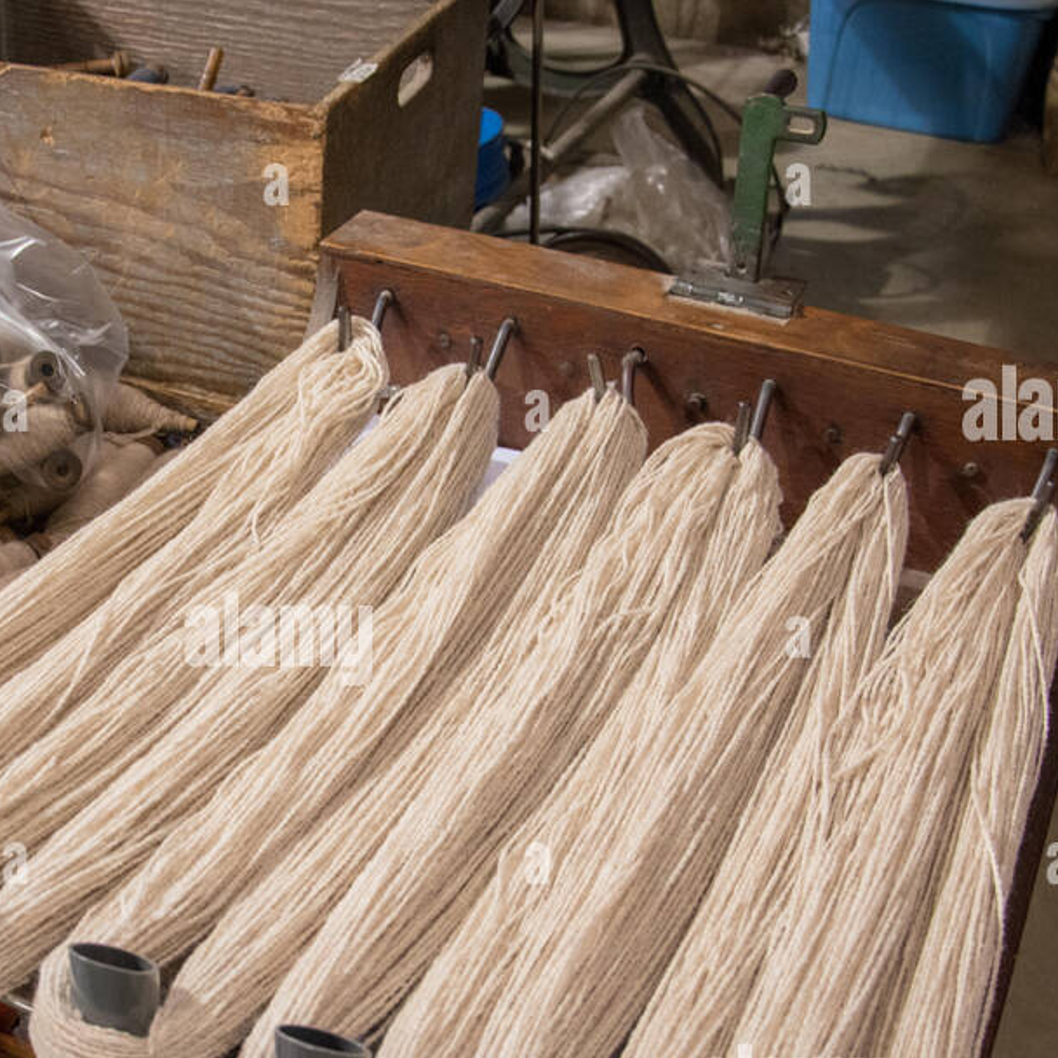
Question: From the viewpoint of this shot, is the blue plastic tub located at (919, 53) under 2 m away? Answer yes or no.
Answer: No

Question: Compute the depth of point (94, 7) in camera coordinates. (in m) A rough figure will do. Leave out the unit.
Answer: 2.0

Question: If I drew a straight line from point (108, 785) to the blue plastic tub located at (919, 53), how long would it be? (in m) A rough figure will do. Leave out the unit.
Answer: 2.8

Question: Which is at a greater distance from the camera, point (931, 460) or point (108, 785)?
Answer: point (931, 460)

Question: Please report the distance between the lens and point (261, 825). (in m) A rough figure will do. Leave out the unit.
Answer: 1.0

